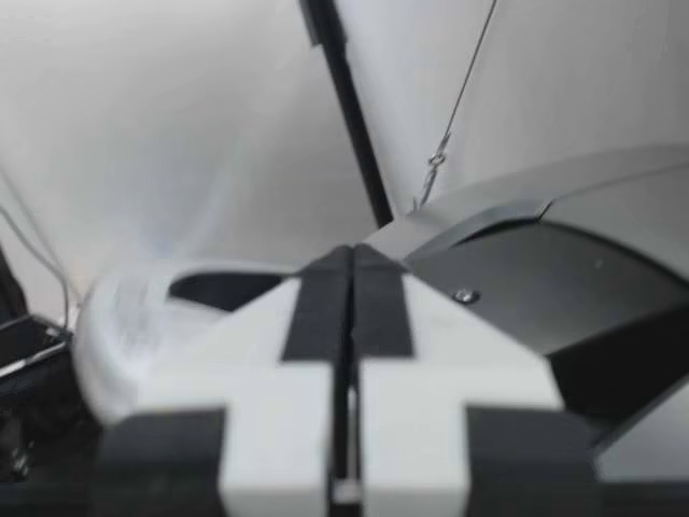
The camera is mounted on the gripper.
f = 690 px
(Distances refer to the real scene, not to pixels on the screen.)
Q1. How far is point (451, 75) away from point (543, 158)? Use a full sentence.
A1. The actual distance between point (451, 75) and point (543, 158) is close to 11cm.

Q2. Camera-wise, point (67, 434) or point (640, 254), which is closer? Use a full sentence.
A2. Measured from the camera, the closer of point (67, 434) and point (640, 254) is point (640, 254).

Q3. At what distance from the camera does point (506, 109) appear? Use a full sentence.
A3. Point (506, 109) appears at a camera distance of 51cm.

